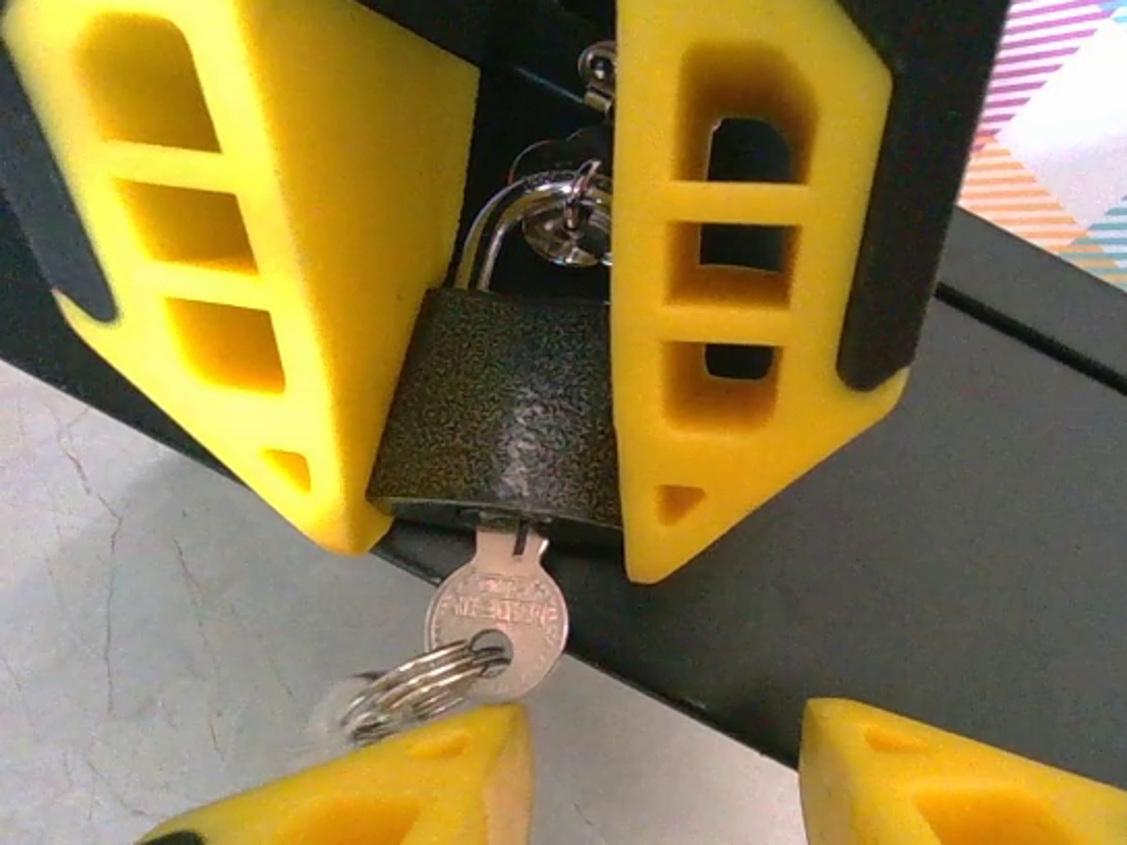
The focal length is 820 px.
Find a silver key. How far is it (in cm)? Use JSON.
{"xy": [504, 595], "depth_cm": 9.1}
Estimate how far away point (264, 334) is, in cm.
8.0
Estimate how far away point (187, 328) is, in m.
0.075
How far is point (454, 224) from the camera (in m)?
0.100
